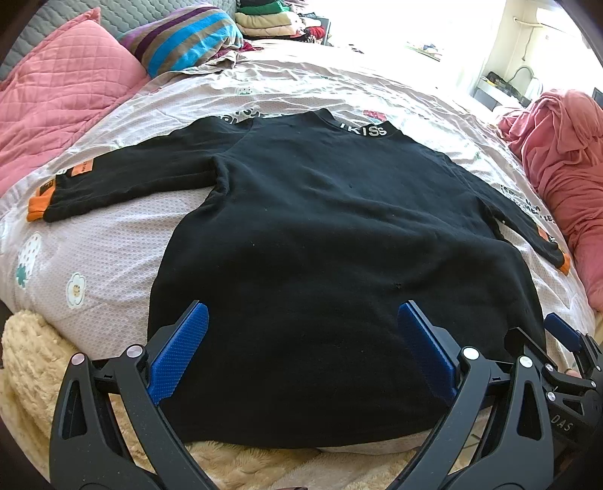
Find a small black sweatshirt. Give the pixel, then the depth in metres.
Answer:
(320, 245), 0.183 metres

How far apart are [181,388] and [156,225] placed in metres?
0.147

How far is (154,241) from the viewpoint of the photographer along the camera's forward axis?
18.2 centimetres

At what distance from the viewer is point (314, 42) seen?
4.585 ft

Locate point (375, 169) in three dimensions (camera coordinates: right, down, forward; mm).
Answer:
(104, -99, 302)

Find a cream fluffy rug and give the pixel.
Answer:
(34, 369)

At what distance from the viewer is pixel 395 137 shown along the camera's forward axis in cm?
37.1

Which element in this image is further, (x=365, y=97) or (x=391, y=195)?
(x=365, y=97)

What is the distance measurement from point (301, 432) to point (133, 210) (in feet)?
0.821

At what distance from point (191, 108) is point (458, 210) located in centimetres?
50.1

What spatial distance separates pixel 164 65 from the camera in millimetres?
467

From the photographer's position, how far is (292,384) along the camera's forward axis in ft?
0.430

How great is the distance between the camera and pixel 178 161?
0.783 feet

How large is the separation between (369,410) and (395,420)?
0.025 meters

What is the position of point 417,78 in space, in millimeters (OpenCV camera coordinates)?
(732, -1019, 1058)

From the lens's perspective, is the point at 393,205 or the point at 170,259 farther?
the point at 393,205

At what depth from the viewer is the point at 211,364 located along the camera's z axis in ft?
0.424

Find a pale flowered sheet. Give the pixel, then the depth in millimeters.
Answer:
[113,256], 164 millimeters

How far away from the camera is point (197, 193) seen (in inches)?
8.97

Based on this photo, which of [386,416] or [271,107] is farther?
[271,107]
